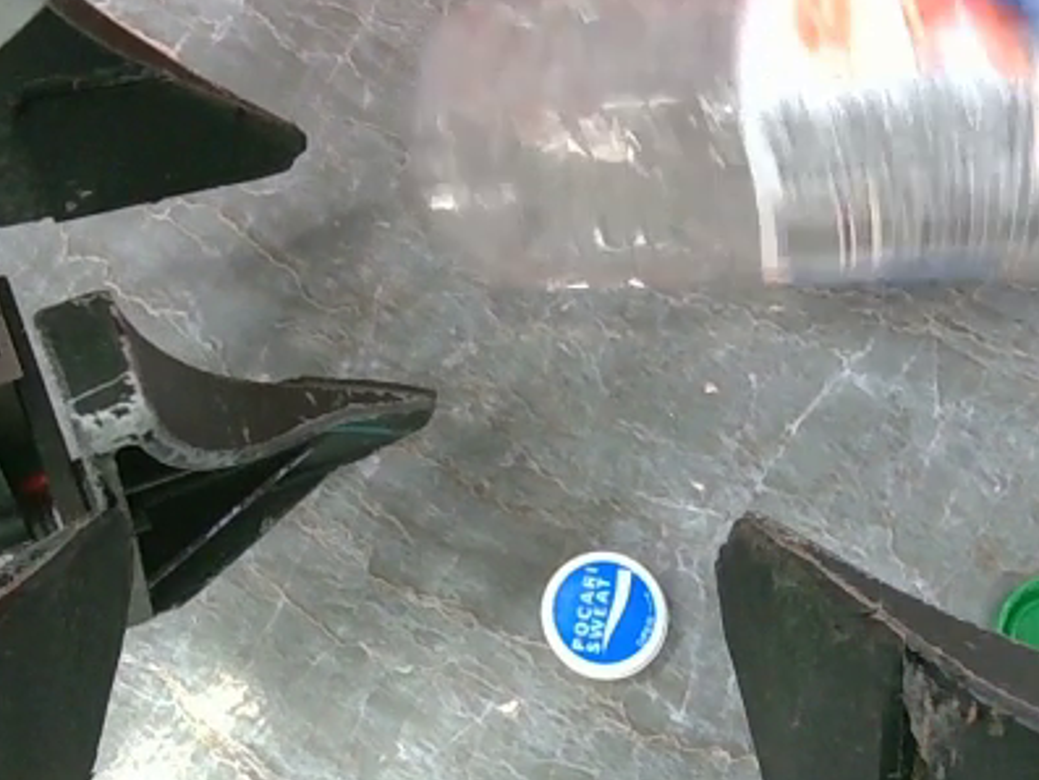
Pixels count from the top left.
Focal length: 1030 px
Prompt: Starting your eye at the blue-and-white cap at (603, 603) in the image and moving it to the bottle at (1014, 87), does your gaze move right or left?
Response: right

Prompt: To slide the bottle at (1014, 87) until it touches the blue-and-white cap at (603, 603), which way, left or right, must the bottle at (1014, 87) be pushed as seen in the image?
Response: left

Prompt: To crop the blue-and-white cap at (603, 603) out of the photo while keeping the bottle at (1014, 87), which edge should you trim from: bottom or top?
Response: bottom

